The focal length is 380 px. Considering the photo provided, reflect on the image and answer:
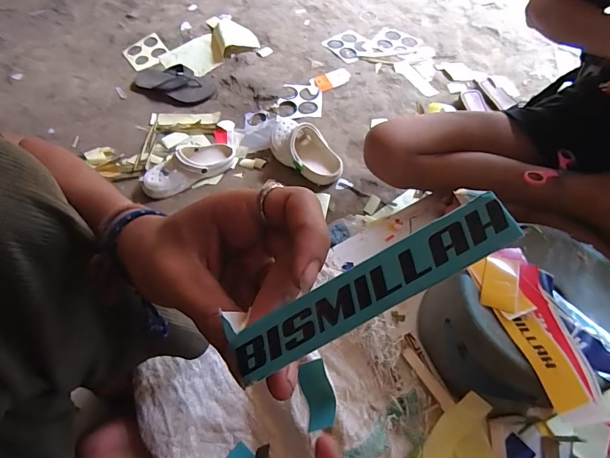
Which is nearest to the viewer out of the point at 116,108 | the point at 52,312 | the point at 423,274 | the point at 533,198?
the point at 423,274

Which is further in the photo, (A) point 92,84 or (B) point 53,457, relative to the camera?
(A) point 92,84

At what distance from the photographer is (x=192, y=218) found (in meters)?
0.201

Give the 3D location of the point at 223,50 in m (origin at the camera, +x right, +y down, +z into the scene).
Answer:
(-0.266, -0.580, 1.246)

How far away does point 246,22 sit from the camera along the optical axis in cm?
132.2

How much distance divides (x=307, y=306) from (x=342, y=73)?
1116 millimetres

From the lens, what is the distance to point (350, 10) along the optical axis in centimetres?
136.3

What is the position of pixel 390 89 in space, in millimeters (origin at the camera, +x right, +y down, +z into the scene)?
(253, -411, 1131)

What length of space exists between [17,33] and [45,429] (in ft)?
4.851

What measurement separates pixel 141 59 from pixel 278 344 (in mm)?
1367

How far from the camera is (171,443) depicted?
46.3cm

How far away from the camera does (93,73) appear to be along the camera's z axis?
1237 millimetres

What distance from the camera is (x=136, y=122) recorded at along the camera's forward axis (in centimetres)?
112.3

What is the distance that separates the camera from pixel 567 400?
425 millimetres

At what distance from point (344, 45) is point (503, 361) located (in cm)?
108.3

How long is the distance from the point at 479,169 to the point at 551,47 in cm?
82.6

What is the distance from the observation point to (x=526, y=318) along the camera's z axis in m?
0.469

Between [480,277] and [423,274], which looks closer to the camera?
[423,274]

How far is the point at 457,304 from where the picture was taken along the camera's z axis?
0.511 metres

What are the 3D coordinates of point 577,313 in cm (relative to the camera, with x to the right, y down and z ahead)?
(34.3, 10.6, 48.2)

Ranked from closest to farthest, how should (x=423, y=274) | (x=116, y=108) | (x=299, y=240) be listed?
1. (x=423, y=274)
2. (x=299, y=240)
3. (x=116, y=108)

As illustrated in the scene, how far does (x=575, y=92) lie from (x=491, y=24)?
0.671 m

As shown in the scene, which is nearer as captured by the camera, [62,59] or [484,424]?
[484,424]
